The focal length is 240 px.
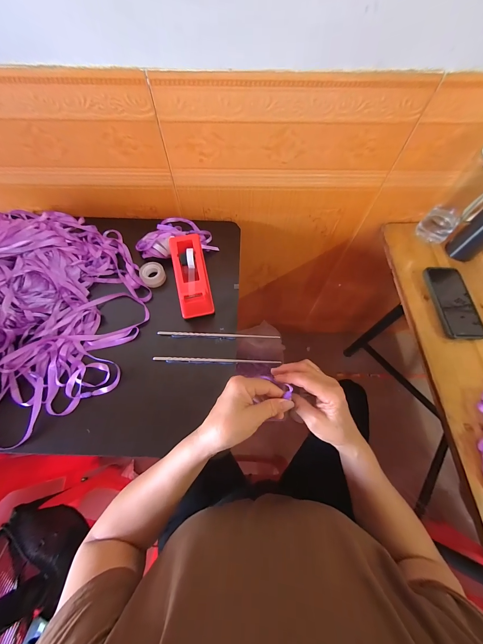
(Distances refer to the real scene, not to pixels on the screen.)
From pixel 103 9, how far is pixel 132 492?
1002 mm

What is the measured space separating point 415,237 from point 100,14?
0.908 meters

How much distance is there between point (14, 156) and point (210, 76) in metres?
0.419

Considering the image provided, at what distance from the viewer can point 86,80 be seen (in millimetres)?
382

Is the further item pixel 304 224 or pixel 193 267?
pixel 304 224

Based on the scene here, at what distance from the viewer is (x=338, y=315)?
117.6cm

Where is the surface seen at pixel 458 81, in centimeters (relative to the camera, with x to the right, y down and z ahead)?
(33.7, -37.4, 37.9)

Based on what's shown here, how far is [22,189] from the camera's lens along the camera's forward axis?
1.810 feet

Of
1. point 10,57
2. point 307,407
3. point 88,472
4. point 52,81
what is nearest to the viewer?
point 307,407

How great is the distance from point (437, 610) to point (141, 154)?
72.7 cm

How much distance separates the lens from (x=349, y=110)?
41.4 centimetres

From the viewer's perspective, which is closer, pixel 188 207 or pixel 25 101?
pixel 25 101

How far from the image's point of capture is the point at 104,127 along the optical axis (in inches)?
17.17

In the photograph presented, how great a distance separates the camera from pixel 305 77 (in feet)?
1.239

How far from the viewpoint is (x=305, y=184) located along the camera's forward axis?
1.756ft

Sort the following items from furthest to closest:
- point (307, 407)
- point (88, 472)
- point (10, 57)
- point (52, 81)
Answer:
point (88, 472) > point (10, 57) > point (52, 81) > point (307, 407)

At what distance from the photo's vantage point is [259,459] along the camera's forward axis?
1.012 metres

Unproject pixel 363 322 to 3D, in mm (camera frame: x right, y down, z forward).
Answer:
(576, 4, 1156)

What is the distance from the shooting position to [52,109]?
1.353 feet

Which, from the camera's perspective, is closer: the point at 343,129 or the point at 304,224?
the point at 343,129

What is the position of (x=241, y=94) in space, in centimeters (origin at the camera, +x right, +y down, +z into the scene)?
(0.1, -36.8, 39.4)

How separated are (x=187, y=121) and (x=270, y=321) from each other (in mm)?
867

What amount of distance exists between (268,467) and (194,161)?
1.070 metres
